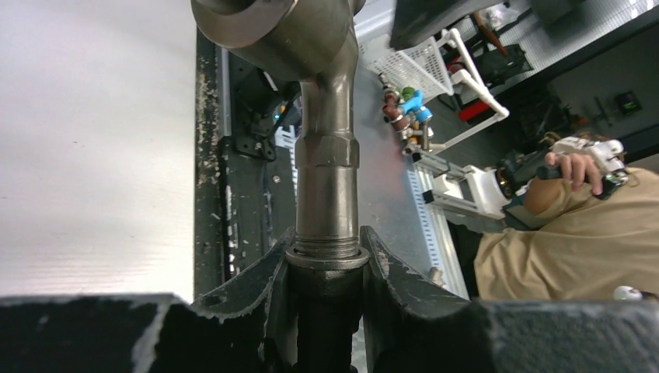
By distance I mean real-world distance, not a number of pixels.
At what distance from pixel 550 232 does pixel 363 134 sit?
61.6 cm

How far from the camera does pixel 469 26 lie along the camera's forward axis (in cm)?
346.3

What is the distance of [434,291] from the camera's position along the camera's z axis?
3.02 inches

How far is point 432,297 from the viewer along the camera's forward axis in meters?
0.07

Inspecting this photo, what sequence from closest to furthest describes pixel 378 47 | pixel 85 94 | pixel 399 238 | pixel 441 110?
pixel 85 94 → pixel 399 238 → pixel 378 47 → pixel 441 110

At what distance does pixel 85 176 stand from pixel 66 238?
64 mm

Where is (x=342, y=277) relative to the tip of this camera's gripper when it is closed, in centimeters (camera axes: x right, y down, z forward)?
(0.4, 0.7, -5.4)

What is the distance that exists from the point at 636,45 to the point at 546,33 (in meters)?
1.04

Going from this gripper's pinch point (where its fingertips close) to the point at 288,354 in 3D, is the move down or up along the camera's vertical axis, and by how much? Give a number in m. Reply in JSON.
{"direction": "down", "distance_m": 0.028}

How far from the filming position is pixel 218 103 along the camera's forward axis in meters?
0.49

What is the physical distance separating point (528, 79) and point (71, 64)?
176.71 inches

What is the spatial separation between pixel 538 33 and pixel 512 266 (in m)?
3.90

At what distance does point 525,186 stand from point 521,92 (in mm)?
3651

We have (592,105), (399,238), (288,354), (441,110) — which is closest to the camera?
(288,354)

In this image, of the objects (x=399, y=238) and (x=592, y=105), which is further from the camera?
(x=592, y=105)

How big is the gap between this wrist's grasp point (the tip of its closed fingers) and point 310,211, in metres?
0.05

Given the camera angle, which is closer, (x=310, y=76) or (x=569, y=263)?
(x=310, y=76)

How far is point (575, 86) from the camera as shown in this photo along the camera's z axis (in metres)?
4.57

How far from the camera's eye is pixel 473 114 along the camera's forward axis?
4103 millimetres

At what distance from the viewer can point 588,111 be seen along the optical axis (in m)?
4.77

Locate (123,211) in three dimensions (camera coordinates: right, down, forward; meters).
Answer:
(-0.216, 0.025, 0.340)

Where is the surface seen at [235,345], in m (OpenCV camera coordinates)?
(-0.015, 0.024, 0.051)

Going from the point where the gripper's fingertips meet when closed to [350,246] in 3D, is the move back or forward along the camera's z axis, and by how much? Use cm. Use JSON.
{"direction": "back", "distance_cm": 5.0}

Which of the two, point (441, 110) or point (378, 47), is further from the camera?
point (441, 110)

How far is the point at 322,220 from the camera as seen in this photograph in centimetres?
9.7

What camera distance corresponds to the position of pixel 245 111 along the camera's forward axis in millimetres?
496

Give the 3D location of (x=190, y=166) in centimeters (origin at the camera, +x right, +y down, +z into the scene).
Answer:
(-17.8, -2.6, 41.4)
